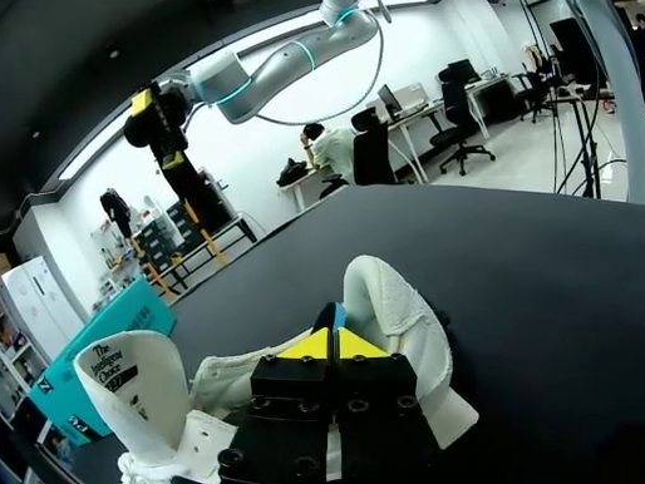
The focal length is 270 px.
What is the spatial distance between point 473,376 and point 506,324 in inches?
2.04

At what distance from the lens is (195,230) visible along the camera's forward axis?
2.490 metres

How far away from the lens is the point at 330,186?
7.777 feet

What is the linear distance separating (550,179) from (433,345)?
215.9 cm

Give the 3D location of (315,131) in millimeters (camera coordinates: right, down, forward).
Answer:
(-72, -1046, 2350)

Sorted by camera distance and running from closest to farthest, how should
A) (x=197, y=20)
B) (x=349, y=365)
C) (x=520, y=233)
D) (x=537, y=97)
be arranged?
(x=349, y=365)
(x=520, y=233)
(x=197, y=20)
(x=537, y=97)

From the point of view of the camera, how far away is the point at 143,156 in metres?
2.539

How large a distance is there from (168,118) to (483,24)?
16.881ft

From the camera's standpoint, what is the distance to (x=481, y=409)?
0.122m

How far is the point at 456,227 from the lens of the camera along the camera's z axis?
32.5cm

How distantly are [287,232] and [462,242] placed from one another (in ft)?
1.928

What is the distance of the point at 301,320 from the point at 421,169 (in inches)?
122.56

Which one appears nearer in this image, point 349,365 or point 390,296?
point 349,365

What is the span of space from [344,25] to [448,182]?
92.22 inches

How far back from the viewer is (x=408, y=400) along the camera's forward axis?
6.7 cm

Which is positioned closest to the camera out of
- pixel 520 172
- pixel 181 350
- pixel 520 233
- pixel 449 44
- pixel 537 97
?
pixel 520 233

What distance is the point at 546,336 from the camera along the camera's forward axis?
12.9 cm

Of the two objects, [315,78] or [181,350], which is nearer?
[181,350]

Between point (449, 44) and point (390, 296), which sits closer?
point (390, 296)

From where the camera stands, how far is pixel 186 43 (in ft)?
6.843

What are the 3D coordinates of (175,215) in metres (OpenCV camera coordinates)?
(-1.551, -0.264, 2.468)

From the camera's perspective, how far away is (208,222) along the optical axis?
2.381 m

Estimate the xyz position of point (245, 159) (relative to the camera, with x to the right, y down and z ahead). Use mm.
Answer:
(-898, -937, 2865)
